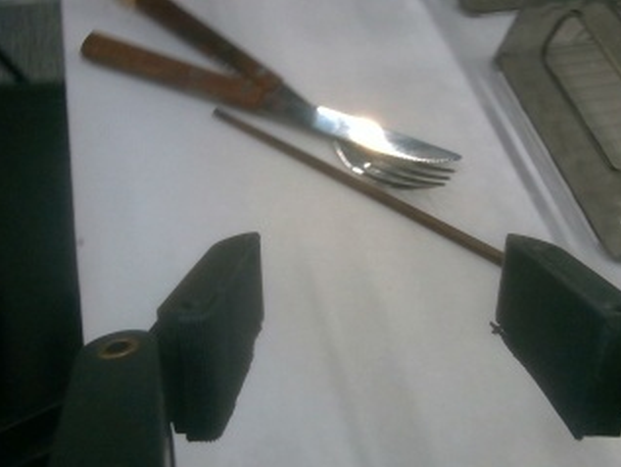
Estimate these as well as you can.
- In this picture, how far from the camera is point [118, 36]? Roughly is fine.
- 244mm.
- Checking: how far is point [142, 205] from my camera right now? Roughly is fine.
- 202mm.
- Tell me the distance from the viewpoint to point [16, 91]. Roughly is fine.
- 373mm.
- What is the depth value of point [42, 122]? Roughly is fine.
- 339mm.
- Compare the depth of point [302, 110] and point [508, 401]. Which is farther?
- Point [302, 110].
- What depth does the camera see point [424, 177] at? Roughly is fine.
- 219mm.
